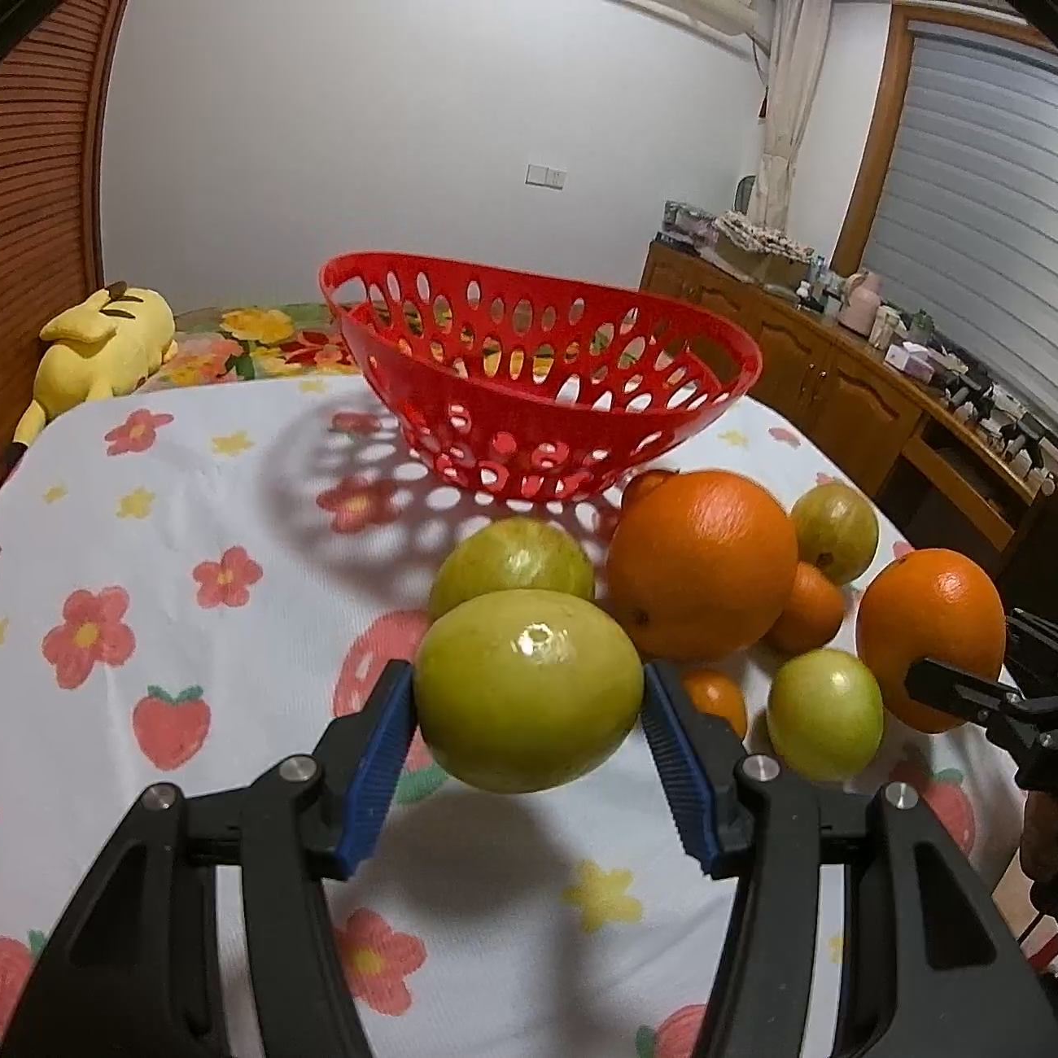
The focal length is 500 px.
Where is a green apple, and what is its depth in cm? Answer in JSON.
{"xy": [526, 681], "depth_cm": 9.4}
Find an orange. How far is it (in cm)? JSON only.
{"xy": [701, 560], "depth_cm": 16.4}
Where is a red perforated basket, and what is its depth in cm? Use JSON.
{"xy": [503, 405], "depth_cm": 18.5}
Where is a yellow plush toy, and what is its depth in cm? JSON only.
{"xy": [132, 332], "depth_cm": 65.9}
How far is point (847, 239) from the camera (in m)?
1.436
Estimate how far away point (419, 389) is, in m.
0.191
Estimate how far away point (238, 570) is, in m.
0.197
